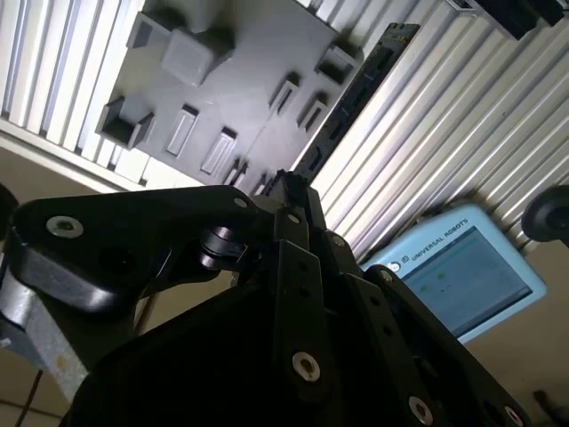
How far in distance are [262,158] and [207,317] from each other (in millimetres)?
339

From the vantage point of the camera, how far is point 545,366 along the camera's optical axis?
1832 mm

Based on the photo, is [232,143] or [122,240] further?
[232,143]

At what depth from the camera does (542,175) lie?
421 millimetres

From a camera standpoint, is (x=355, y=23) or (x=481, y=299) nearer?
(x=355, y=23)

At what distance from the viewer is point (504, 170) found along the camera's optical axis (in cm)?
41.7

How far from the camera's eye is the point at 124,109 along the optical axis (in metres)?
0.376

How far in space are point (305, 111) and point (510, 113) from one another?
0.227 m

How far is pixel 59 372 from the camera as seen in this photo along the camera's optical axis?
0.209ft

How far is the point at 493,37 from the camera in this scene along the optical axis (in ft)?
1.135

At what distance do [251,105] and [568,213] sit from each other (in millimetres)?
402

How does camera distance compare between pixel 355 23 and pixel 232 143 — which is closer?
pixel 355 23

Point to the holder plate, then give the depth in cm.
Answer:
[223,90], 36.5 cm

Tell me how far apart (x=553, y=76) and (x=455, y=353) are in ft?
1.332

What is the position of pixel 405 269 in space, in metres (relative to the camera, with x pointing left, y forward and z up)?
(-0.155, 0.444, -0.072)

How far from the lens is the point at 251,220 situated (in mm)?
107

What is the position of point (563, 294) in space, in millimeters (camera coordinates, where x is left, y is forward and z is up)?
(-1258, 1566, -365)

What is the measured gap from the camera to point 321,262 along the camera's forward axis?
0.114 m
